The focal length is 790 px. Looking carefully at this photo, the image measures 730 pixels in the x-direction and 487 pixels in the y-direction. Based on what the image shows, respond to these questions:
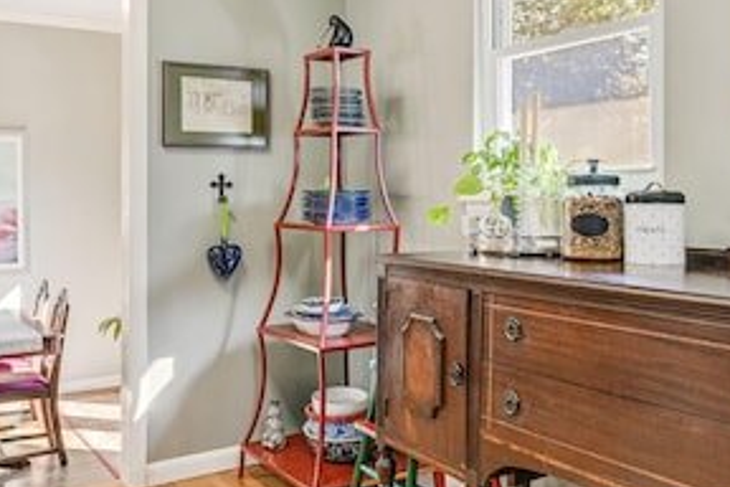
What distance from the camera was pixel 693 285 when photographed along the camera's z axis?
1.54 meters

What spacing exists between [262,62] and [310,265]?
0.98 metres

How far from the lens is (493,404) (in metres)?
1.92

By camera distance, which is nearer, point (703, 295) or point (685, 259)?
point (703, 295)

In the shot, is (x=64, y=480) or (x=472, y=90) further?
(x=64, y=480)

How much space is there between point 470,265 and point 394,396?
1.73 ft

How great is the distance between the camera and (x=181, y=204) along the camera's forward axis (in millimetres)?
3564

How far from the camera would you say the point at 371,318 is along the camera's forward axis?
3.67 metres

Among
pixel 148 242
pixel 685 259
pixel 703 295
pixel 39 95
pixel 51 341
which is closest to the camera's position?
pixel 703 295

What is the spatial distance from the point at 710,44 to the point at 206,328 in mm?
2457

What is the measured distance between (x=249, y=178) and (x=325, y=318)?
87 centimetres

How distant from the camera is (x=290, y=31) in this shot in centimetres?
376

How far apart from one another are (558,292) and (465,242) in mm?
1404

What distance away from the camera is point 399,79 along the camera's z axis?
11.4 feet

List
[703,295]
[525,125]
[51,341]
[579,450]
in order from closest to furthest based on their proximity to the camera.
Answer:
[703,295] < [579,450] < [525,125] < [51,341]

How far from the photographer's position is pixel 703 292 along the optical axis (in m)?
1.41

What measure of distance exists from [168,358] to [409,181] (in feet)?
4.26

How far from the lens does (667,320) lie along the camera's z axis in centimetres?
146

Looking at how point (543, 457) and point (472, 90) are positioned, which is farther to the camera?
point (472, 90)

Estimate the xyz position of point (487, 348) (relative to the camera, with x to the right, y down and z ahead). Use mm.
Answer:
(305, 256, 1933)

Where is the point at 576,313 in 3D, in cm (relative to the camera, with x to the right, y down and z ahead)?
(45, 15, 167)

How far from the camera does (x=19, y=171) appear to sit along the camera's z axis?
19.1 ft

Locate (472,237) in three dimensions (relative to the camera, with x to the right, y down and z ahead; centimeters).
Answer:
(36, -2, 262)
